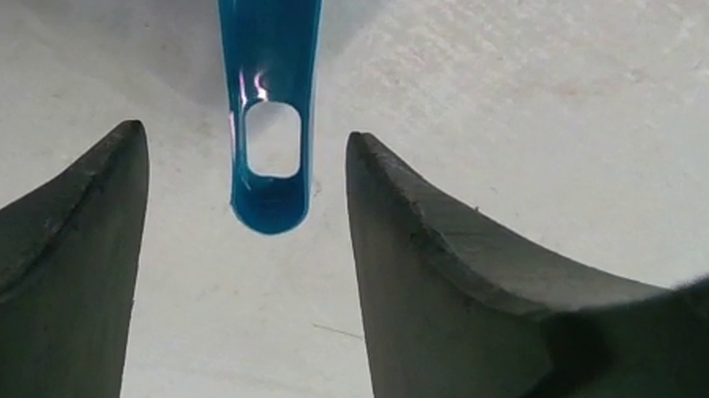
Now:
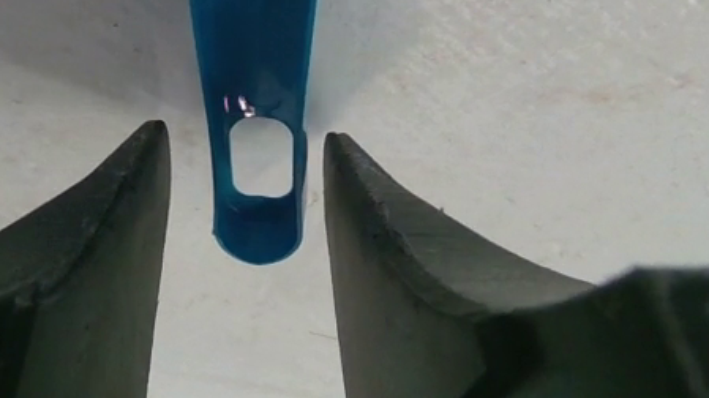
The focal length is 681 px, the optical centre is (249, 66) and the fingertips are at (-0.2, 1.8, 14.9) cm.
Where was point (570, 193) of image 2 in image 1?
[547, 182]
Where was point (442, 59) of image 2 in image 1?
[430, 56]
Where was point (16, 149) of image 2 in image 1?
[51, 141]
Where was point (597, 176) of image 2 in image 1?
[570, 165]
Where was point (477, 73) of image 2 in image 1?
[461, 69]
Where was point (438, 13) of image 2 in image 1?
[425, 14]
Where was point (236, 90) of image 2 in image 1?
[253, 77]
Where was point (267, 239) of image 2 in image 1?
[278, 221]
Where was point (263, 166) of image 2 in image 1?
[274, 150]
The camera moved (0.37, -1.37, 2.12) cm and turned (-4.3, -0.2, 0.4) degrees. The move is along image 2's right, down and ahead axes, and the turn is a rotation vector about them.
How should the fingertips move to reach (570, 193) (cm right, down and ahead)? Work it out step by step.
Match in image 1: (547, 182)
Lens distortion: small
Without the rotation = (547, 182) rotated by (4.3, 0.2, -0.4) degrees = (548, 128)
Parallax in y = 128 - 193 = -65 px
Pixels from centre = 128 - 66 = 62 px
Depth = (focal length * move down - pixels from centre * move ahead) / parallax = (681 * (-1.37) - 62 * 2.12) / (-65) = (-932.97 - 131.44) / (-65) = -1064.41 / (-65) = 16.4 cm
Right of the camera = (x - centre x) * depth / focal length = (570 - 249) * 16.4 / 681 = 7.7 cm
Down from the camera = (y - centre y) * depth / focal length = (193 - 66) * 16.4 / 681 = 3.1 cm
Offset = (right, down, depth) - fingertips = (7.7, 3.1, 16.4) - (-0.2, 1.8, 14.9) = (7.9, 1.3, 1.5) cm
Between the fingers? no
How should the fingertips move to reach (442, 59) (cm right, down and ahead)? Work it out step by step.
Match in image 1: (430, 56)
Lens distortion: small
Without the rotation = (430, 56) rotated by (4.3, 0.2, -0.4) degrees = (433, 3)
Parallax in y = 3 - 59 = -56 px
Pixels from centre = 3 - 66 = -63 px
Depth = (focal length * move down - pixels from centre * move ahead) / parallax = (681 * (-1.37) - (-63) * 2.12) / (-56) = (-932.97 - (-133.56)) / (-56) = -799.41 / (-56) = 14.3 cm
Right of the camera = (x - centre x) * depth / focal length = (442 - 249) * 14.3 / 681 = 4.1 cm
Down from the camera = (y - centre y) * depth / focal length = (59 - 66) * 14.3 / 681 = -0.1 cm
Offset = (right, down, depth) - fingertips = (4.1, -0.1, 14.3) - (-0.2, 1.8, 14.9) = (4.3, -1.9, -0.6) cm
Between the fingers? maybe
